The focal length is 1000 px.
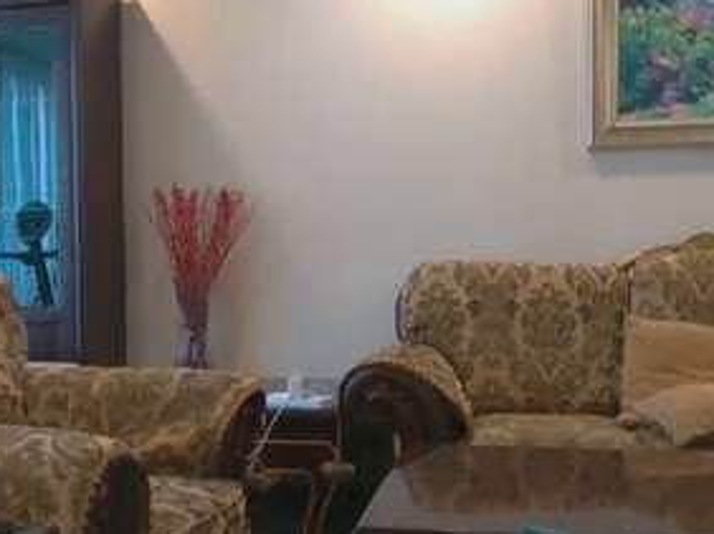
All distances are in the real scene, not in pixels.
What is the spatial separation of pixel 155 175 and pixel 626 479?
240.5 cm

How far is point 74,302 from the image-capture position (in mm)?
3531

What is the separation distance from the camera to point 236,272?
384.0 cm

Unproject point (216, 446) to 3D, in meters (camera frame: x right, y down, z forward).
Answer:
(-0.327, 0.417, 2.277)

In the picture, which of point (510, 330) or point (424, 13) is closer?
point (510, 330)

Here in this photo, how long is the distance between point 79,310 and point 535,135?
1754mm

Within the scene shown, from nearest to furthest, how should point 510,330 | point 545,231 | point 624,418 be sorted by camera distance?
point 624,418 → point 510,330 → point 545,231

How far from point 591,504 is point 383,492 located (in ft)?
1.231

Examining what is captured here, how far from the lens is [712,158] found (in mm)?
3614

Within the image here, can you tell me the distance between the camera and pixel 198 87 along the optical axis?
3.884 metres

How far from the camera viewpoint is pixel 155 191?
367.8 cm

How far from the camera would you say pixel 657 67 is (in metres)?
3.638

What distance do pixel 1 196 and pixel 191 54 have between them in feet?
3.021

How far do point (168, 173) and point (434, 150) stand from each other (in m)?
1.031

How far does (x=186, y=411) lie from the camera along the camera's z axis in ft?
7.772

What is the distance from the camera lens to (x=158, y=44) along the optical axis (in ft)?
12.837

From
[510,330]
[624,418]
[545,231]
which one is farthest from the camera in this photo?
[545,231]

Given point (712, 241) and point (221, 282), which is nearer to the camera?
point (712, 241)

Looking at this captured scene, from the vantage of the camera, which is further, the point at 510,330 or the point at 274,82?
the point at 274,82

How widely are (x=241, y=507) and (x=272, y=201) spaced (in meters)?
1.820

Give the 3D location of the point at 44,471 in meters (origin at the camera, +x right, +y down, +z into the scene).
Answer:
(-0.476, 0.312, 1.462)

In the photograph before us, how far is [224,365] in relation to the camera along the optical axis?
12.376 ft

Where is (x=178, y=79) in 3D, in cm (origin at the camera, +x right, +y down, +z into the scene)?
(-70.5, -73.4, 389.8)
